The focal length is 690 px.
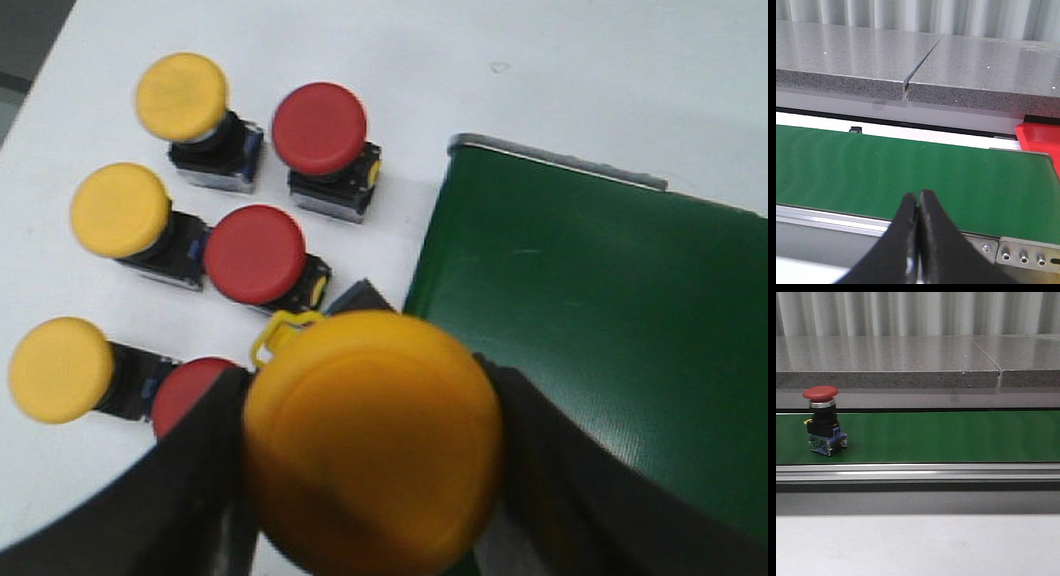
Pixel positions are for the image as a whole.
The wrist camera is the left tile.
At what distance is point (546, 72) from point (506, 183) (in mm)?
114

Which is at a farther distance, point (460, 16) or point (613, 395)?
point (460, 16)

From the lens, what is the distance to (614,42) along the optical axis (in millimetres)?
346

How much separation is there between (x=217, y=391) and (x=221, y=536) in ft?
0.083

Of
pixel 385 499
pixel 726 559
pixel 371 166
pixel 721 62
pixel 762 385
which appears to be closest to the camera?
pixel 726 559

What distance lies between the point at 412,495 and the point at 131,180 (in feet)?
0.670

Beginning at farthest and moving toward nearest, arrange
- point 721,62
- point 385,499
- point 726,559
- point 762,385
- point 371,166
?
point 721,62 > point 371,166 > point 762,385 > point 385,499 > point 726,559

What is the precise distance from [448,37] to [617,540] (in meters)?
0.322

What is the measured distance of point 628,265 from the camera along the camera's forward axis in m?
0.252

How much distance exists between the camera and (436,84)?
0.347 meters

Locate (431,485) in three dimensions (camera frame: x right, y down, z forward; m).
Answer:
(0.007, 0.028, 0.102)

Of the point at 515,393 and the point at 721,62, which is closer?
the point at 515,393

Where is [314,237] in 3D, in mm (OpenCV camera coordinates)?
(-34, -25, 334)

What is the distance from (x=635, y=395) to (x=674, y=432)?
1.7cm

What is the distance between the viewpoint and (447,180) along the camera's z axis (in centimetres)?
26.8

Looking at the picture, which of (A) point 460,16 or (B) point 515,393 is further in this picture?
(A) point 460,16

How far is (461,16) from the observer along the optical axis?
35.5 cm

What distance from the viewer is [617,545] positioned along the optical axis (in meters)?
0.069

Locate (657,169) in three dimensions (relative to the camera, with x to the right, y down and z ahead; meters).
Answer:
(0.130, -0.056, 0.331)

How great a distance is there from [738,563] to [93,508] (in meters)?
0.064

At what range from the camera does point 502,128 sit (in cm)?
34.0

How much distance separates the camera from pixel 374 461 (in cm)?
10.1

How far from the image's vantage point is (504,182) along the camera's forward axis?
26.0 centimetres
